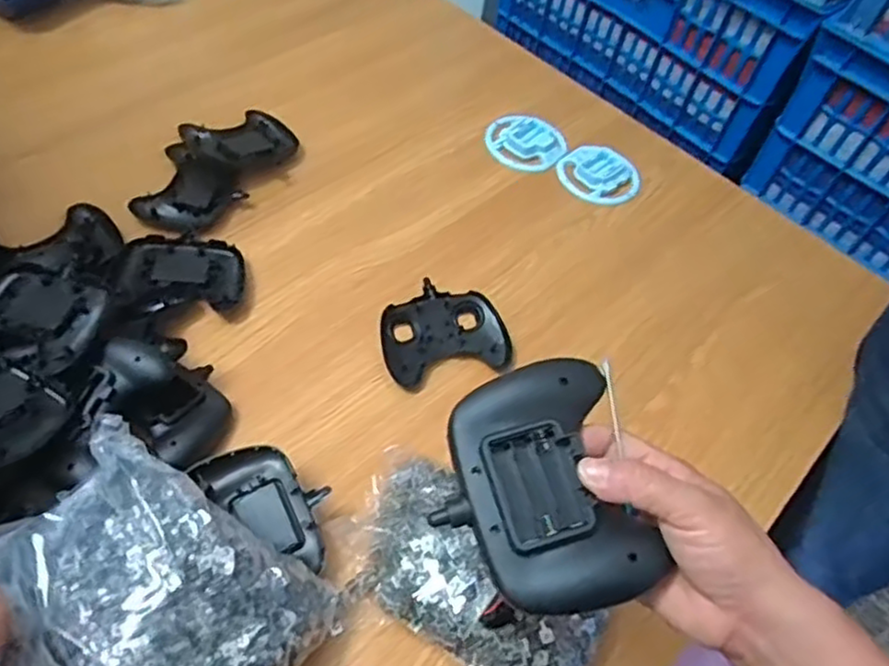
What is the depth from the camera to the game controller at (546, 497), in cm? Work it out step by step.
Edge pixels: (492, 379), (581, 613)
Physical size across the line of sight: about 12.8 cm
Size in the image = sqrt((581 - 492)^2 + (613 - 379)^2) = 250 px
Focal length: about 690 px
Depth = focal length * physical size / size in the image = 690 * 12.8 / 250 = 35.3 cm
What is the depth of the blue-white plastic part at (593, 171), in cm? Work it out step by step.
Edge pixels: (556, 175), (640, 175)
Physical size across the line of sight: about 9.6 cm
Size in the image = 640 - 556 = 84 px
Depth = focal length * physical size / size in the image = 690 * 9.6 / 84 = 78.9 cm
